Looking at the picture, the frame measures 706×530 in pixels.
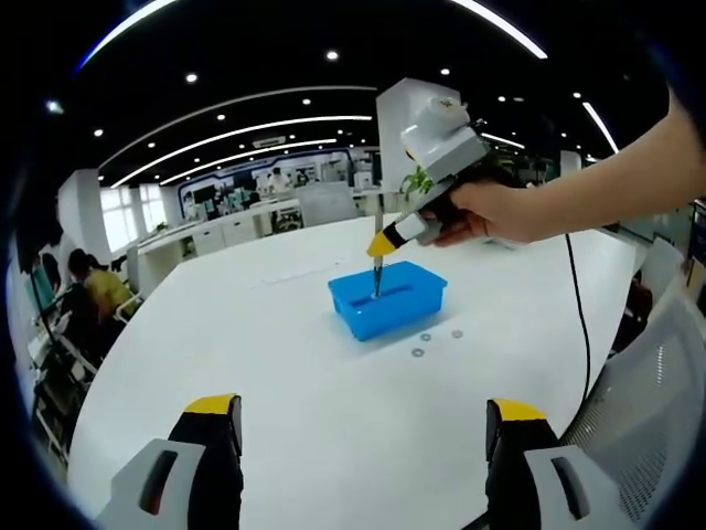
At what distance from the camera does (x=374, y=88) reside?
281.0 cm

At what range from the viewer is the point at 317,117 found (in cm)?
360.5

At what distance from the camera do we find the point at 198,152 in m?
3.584

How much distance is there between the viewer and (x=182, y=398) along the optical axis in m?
0.228

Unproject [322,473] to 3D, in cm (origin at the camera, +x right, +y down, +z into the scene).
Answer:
(-4.0, 17.3, 16.1)

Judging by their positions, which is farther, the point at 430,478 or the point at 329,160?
the point at 329,160

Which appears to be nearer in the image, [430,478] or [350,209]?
[430,478]

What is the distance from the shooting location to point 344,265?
598 mm

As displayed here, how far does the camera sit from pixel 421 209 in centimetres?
21.1

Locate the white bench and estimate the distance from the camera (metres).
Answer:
(277, 377), 0.277 metres

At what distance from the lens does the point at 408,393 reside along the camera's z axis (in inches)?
9.55

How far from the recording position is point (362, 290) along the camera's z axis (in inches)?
16.69

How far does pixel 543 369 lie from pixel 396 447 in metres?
0.218

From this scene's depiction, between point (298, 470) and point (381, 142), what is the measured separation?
405.3 centimetres

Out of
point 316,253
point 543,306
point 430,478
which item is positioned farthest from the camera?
point 316,253

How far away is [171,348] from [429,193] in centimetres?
50.4

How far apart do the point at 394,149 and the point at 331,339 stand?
11.595 feet

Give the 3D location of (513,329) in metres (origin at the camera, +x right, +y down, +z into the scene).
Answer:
(0.235, 0.069, 0.311)
